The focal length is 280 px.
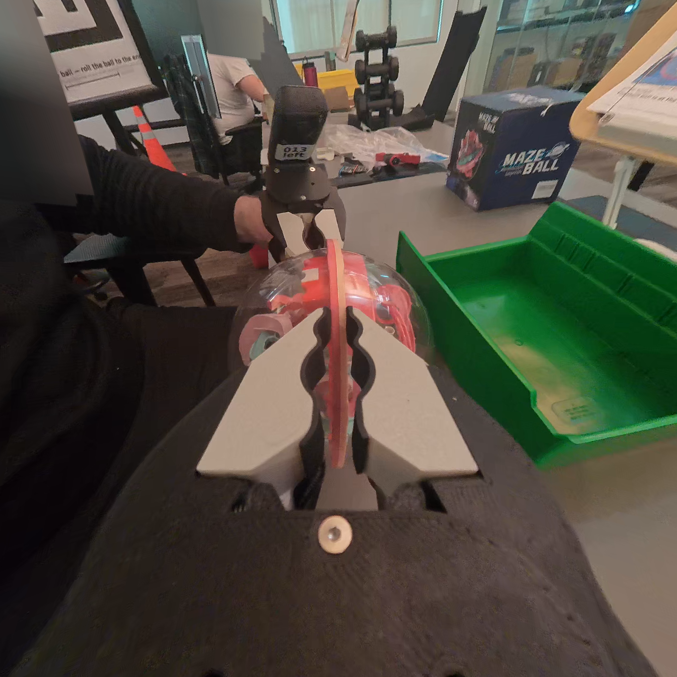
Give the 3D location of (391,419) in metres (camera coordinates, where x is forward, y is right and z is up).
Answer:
(0.076, 0.014, -0.022)

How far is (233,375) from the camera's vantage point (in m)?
0.091

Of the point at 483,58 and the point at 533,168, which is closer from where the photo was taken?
the point at 533,168

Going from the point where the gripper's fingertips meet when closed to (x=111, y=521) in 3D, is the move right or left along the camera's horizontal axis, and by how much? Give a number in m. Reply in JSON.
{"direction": "left", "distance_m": 0.044}

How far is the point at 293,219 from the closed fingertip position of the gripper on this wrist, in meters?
0.193

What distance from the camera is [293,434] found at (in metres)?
0.071

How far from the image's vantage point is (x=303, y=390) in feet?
0.278

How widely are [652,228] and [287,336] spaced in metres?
0.702

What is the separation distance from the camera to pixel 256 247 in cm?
166.7

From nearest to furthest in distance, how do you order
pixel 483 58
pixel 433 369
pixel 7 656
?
pixel 433 369, pixel 7 656, pixel 483 58

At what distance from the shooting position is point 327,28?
3807 mm

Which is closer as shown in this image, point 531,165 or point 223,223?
point 223,223

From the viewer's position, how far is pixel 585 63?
13.055 ft

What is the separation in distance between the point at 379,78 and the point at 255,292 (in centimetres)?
148.5

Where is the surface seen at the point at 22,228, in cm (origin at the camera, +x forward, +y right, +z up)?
(27.0, -30.1, 10.5)

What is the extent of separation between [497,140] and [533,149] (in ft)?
0.248

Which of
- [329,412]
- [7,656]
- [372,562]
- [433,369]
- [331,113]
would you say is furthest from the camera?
[331,113]

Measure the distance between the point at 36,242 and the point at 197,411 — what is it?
348 millimetres

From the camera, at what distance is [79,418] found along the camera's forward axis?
0.259 metres

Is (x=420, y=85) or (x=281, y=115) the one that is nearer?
(x=281, y=115)

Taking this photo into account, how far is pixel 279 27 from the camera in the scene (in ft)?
12.198

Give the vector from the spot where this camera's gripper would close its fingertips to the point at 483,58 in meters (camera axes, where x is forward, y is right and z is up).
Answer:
(3.859, 2.053, 3.941)

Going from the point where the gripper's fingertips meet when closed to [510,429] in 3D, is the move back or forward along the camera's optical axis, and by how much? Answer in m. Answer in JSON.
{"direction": "forward", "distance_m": 0.074}

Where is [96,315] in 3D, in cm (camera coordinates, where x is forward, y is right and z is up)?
(32.6, -27.8, 2.7)

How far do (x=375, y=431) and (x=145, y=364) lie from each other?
1.323 ft

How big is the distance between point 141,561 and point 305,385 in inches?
2.05

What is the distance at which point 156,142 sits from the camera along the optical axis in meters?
2.868
